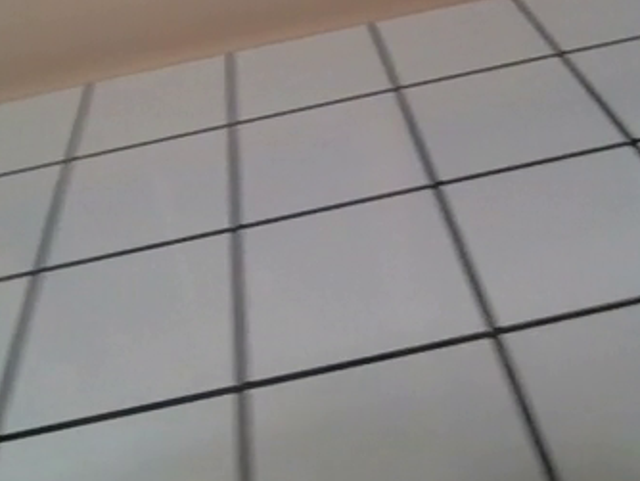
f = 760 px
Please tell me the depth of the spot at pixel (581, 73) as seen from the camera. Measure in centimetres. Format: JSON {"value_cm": 42.3}
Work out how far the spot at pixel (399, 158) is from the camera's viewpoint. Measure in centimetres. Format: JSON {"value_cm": 39.3}
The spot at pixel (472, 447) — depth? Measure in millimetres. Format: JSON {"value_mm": 256}
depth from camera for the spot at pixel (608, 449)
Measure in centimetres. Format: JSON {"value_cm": 24.5}
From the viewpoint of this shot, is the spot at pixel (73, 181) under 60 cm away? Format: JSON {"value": true}
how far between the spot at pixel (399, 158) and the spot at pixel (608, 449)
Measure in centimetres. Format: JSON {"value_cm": 19.2}
